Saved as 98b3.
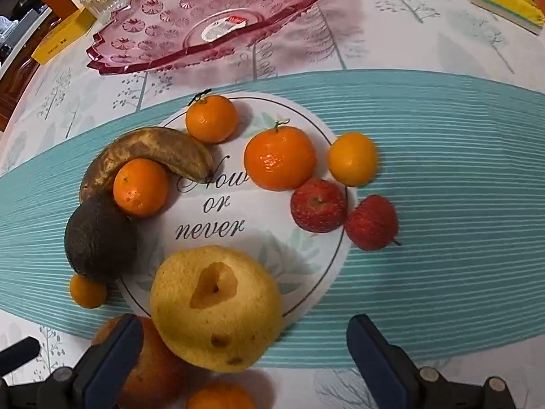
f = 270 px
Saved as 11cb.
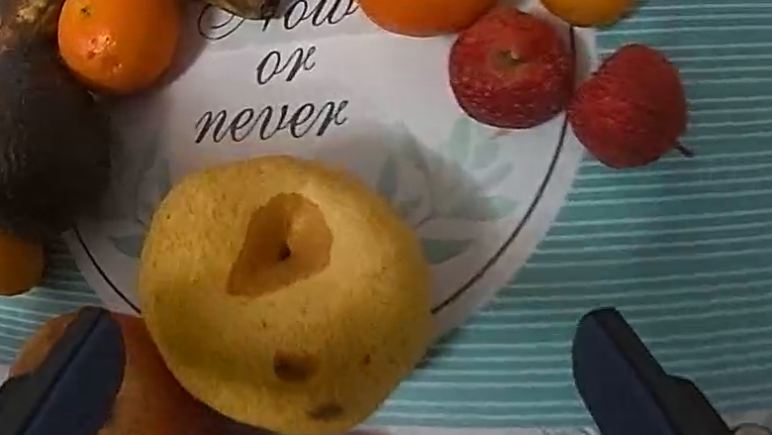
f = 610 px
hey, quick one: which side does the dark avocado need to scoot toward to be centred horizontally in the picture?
right
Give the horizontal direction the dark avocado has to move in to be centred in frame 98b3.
right
